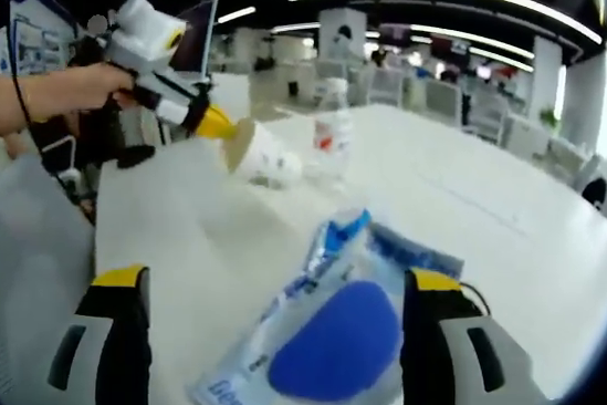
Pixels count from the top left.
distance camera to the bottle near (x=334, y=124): 346 mm
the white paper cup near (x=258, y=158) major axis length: 85 mm
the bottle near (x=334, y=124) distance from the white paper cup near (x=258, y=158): 160 mm
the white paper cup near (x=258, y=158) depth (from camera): 242 mm
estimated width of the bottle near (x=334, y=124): 61 mm
